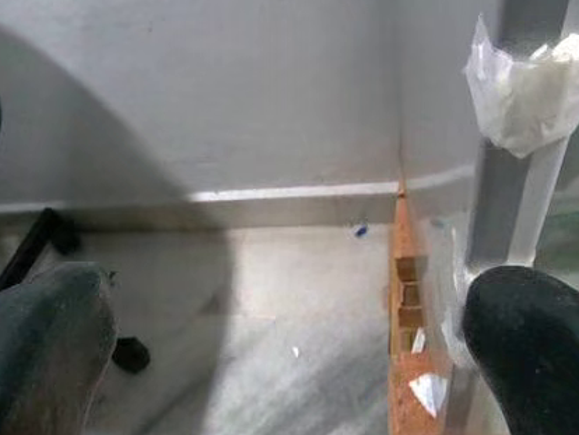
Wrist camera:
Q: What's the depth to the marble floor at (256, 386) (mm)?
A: ~822 mm.
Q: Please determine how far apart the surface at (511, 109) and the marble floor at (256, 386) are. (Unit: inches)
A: ~27.6 in.
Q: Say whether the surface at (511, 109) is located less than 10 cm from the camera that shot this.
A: No.
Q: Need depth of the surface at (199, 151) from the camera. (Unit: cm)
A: ~86.8 cm.
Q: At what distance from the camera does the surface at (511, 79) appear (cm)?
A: ~18.5 cm.
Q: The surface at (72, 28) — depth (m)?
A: ~0.725 m.
